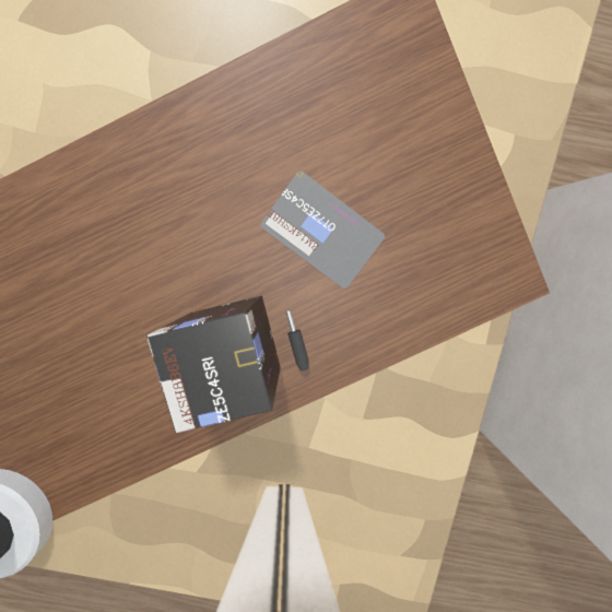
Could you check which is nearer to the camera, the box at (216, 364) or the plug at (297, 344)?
box

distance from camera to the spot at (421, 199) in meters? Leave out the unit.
0.307

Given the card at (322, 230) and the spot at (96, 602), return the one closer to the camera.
card at (322, 230)

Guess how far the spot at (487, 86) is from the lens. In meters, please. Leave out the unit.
0.296

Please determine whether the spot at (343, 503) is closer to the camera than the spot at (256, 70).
nope

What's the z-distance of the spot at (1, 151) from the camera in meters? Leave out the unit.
0.300

